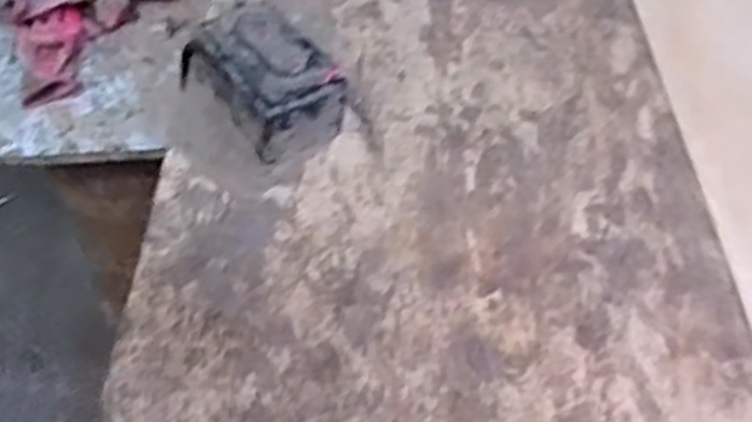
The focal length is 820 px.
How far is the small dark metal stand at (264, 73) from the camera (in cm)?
64.4
